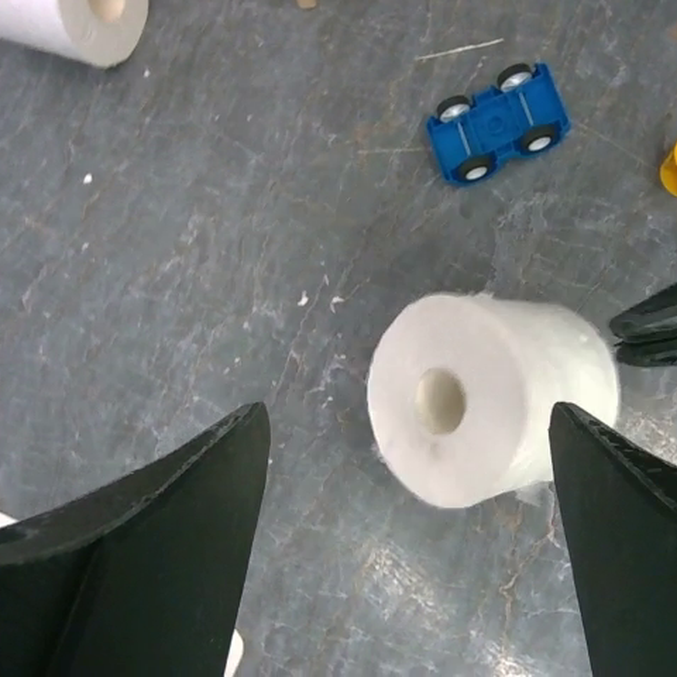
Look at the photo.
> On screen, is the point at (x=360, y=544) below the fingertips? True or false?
True.
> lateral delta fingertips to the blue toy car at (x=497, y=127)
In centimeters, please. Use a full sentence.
Lining my fingers up with the blue toy car at (x=497, y=127) takes a sideways move of 6.0 centimeters right.
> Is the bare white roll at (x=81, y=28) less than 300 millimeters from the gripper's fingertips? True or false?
false
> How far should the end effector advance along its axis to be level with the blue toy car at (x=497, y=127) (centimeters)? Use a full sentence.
Along the gripper's pointing direction, the blue toy car at (x=497, y=127) lies ahead of the fingertips by 31.5 centimeters.
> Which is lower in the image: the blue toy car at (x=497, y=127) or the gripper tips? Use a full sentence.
The gripper tips are lower in the image.
